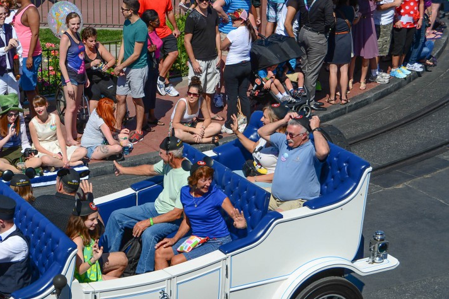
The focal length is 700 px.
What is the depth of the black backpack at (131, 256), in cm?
633.6
